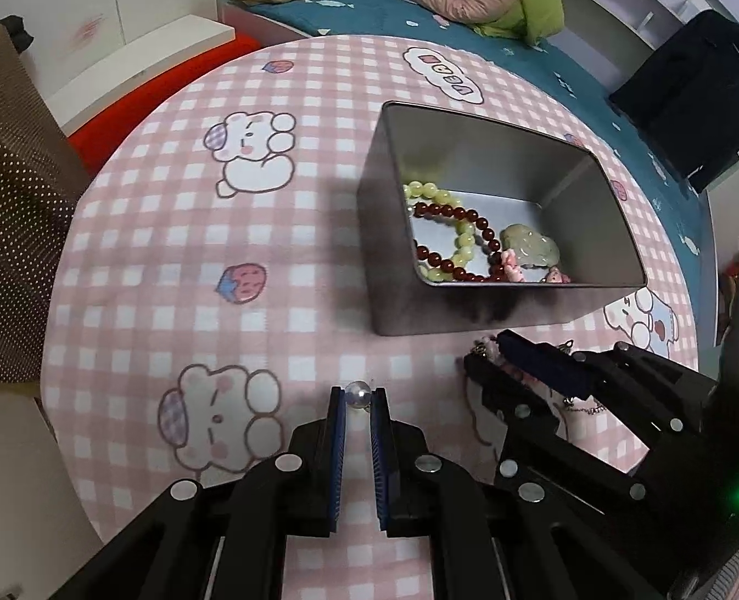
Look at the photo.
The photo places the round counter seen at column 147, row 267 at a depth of 15.4 centimetres.
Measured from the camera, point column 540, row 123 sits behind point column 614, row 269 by 11.3 centimetres.
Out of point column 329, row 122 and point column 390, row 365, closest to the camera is point column 390, row 365.
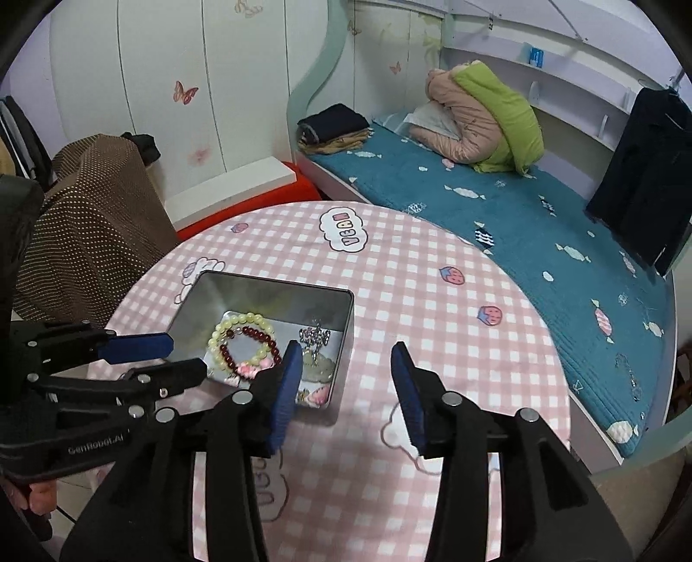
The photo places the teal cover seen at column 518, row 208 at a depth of 88.7 centimetres.
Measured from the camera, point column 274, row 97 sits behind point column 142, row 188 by 41.5 centimetres.
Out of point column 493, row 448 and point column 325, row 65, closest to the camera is point column 493, row 448.
